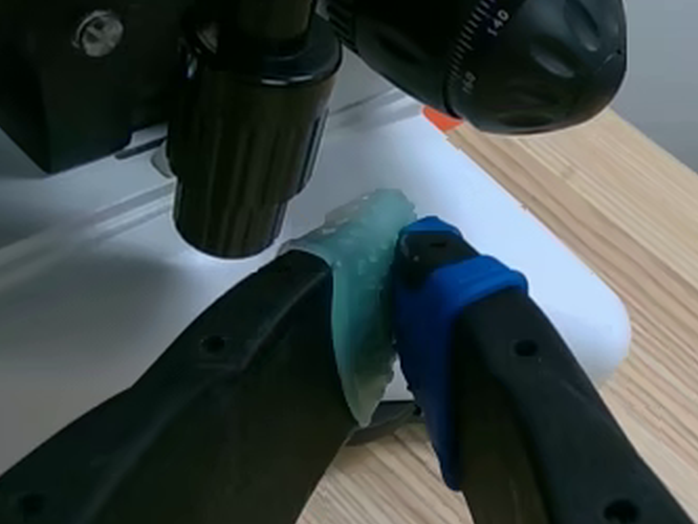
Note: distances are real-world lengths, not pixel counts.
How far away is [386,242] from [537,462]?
55 millimetres

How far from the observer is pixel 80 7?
0.536 feet

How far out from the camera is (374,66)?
192 mm

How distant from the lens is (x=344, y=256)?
11.4 centimetres

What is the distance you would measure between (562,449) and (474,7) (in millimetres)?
116

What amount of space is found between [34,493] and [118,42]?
125 mm

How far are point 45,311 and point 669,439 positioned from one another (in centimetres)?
20.4

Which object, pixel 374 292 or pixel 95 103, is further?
pixel 95 103

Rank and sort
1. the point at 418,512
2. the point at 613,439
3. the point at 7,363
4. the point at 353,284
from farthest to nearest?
the point at 418,512
the point at 7,363
the point at 353,284
the point at 613,439

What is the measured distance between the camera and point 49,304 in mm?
182

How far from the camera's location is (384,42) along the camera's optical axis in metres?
0.180

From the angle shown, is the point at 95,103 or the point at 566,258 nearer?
the point at 95,103

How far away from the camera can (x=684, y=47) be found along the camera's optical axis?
1139mm

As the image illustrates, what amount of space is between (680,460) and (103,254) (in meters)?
0.196

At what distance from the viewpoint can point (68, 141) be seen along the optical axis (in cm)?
18.8

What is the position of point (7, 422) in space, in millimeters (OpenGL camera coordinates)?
(-71, -34, -186)

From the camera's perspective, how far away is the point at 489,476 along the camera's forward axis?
0.090 metres

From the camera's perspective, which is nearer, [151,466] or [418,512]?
[151,466]

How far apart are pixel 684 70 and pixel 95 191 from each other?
1146mm

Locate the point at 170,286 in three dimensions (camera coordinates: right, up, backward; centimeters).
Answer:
(-4.0, -0.5, -19.5)

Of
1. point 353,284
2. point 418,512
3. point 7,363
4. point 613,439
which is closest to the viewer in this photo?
point 613,439

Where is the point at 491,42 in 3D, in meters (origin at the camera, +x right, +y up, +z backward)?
(0.029, 0.045, -0.166)

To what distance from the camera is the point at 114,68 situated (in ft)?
0.593
